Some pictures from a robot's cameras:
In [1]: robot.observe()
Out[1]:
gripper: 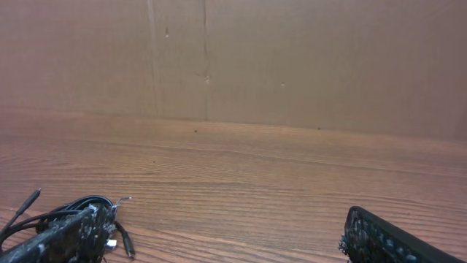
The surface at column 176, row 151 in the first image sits 50.7cm from the camera.
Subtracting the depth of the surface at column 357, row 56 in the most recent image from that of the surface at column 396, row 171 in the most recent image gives -9.4cm.
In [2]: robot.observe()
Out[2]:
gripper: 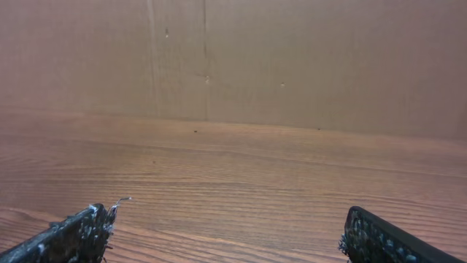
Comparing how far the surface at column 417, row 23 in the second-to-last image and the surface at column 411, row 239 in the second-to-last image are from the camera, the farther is the surface at column 417, row 23 in the second-to-last image.
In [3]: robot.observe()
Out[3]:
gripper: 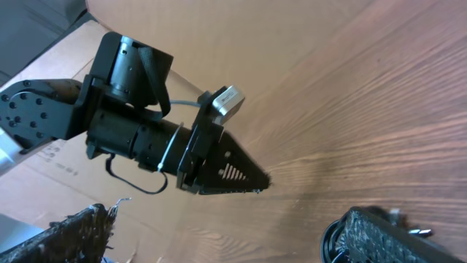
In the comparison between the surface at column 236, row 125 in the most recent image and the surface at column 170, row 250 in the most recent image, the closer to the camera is the surface at column 170, row 250 in the most recent image.
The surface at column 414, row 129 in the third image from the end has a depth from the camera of 57.8cm.
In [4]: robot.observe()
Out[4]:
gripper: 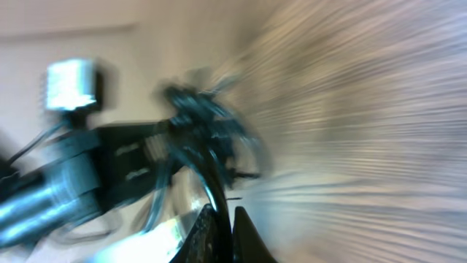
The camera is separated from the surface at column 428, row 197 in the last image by 15.6cm.
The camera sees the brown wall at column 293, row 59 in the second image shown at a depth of 55.5cm.
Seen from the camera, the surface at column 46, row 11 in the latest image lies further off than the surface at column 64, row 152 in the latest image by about 50.9cm.
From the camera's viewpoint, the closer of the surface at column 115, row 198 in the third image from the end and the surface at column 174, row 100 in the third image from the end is the surface at column 115, row 198 in the third image from the end.
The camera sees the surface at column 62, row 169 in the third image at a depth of 83.9cm.
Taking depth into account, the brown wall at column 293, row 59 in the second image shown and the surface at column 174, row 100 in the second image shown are 32.5cm apart.
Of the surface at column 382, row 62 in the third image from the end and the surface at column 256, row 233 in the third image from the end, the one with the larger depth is the surface at column 382, row 62 in the third image from the end.
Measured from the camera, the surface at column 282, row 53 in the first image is 56.2cm away.
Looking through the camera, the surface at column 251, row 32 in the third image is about 71.6cm away.
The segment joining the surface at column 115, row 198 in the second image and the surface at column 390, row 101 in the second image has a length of 61.4cm.
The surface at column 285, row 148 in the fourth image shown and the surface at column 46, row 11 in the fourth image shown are 80.5cm apart.
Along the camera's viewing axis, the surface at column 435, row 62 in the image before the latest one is 28.5cm out.
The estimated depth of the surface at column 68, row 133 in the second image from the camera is 58.5cm.
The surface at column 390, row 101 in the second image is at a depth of 55.5cm.
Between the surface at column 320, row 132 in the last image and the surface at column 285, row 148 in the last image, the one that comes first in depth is the surface at column 320, row 132 in the last image.
